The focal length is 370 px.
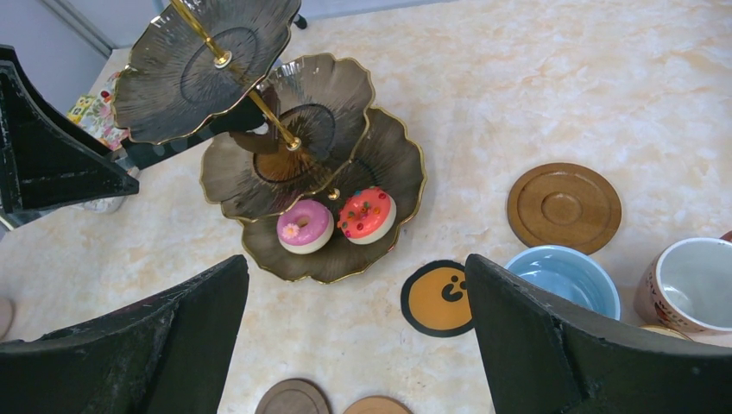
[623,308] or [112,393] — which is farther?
[623,308]

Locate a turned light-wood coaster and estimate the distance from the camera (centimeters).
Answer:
(564,206), 39.9 centimeters

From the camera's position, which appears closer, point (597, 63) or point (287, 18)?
point (287, 18)

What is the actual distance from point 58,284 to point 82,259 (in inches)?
1.93

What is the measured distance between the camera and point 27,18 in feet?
2.389

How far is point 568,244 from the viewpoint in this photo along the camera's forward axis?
14.99 inches

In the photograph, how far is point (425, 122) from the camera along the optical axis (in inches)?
19.91

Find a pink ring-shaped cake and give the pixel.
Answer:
[304, 225]

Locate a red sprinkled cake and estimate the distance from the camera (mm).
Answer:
(366, 215), 415 mm

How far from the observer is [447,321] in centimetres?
38.7

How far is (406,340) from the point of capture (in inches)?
15.42

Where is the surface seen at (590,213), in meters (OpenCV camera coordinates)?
(0.234, 0.004, 0.387)

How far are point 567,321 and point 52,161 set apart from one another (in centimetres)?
33.5

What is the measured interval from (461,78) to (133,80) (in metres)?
0.398

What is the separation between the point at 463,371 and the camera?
1.193ft

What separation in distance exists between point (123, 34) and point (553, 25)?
87.2 centimetres

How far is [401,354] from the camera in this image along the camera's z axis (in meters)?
0.386

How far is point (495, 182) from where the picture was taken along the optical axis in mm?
439

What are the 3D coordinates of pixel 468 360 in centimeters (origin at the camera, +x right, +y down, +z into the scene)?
(10.1, 14.9, 36.7)

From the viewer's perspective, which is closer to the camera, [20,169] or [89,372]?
[89,372]

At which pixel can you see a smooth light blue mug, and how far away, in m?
[561,278], 0.352 m
